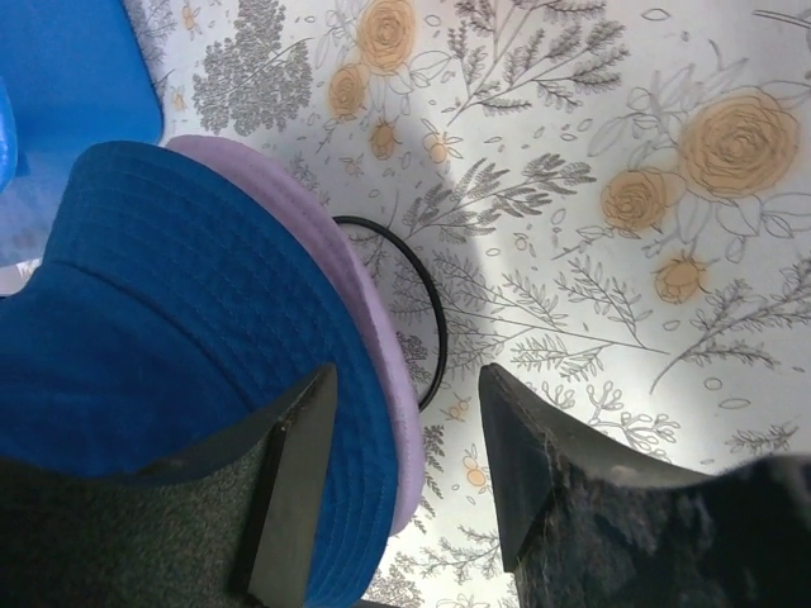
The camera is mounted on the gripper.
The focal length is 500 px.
- If you stood beside the camera facing the same way as the lens, which side is the navy hat at (172, 309) on, right or left? Format: JSON
- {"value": "left"}
- If I tell the robot to shift its gripper rightward in the camera frame, will that help it reach the navy hat at (172, 309)? Format: JSON
- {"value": "no"}
- If this photo were rotated a quarter turn clockwise, which part would the lavender hat at (251, 171) end up in, bottom or top? Format: JSON
- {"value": "top"}
- Which side of the image is free of the lavender hat at (251, 171), right or left? Format: JSON
- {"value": "right"}
